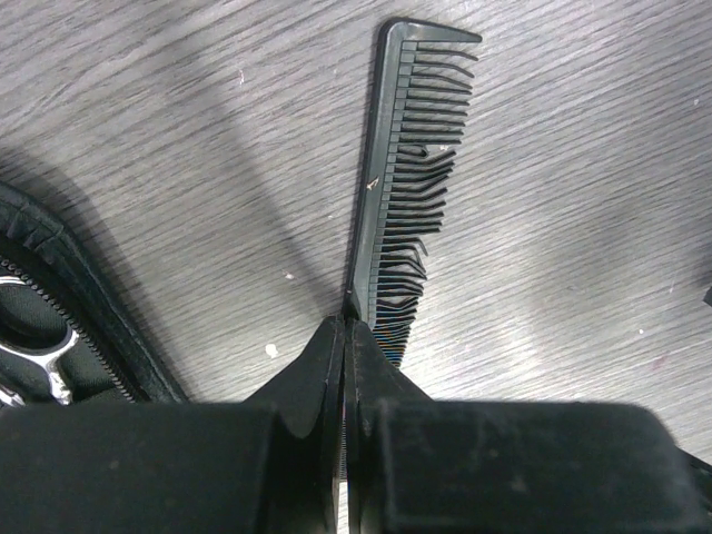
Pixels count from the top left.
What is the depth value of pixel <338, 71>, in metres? Roughly 0.112 m from the viewpoint.
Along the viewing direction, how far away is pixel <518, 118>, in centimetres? Maybe 12.5 cm.
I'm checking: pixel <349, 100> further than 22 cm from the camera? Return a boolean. False
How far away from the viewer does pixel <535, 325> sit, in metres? I'd estimate 0.168 m.
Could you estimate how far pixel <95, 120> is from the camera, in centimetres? 10.9 cm, roughly.
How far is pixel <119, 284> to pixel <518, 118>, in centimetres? Best guess: 11.7 cm.
